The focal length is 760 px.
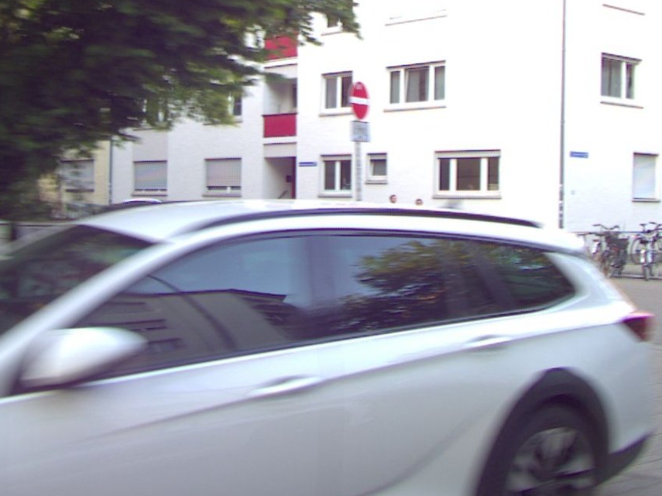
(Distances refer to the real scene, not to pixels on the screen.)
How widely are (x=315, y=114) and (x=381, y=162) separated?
121 inches

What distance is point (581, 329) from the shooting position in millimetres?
3591

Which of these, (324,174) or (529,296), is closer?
(529,296)

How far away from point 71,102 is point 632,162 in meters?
20.8

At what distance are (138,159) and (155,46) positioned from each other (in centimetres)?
2596

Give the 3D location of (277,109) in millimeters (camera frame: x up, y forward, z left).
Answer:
(4905, 27737, 2010)

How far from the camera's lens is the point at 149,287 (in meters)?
2.56

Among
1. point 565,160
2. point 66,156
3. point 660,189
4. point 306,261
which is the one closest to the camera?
point 306,261

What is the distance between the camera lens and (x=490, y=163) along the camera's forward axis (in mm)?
27679

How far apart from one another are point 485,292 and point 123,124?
5.94m

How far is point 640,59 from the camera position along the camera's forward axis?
24.1 m

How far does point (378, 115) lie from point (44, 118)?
750 inches

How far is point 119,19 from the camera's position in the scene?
22.4ft

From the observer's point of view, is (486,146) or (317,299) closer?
(317,299)

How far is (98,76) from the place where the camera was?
23.7 feet

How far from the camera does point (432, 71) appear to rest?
24.7 m

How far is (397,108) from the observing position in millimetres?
24955

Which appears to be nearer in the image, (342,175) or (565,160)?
(565,160)

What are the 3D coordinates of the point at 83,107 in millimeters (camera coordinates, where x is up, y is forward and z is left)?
(1402, 7715, 2592)

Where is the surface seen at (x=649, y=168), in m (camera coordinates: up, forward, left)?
(2.44, 24.73, -9.91)

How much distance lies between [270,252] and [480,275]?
1.08 metres

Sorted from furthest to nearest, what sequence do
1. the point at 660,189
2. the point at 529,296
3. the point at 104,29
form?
the point at 660,189
the point at 104,29
the point at 529,296

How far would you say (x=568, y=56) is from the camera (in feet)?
72.4
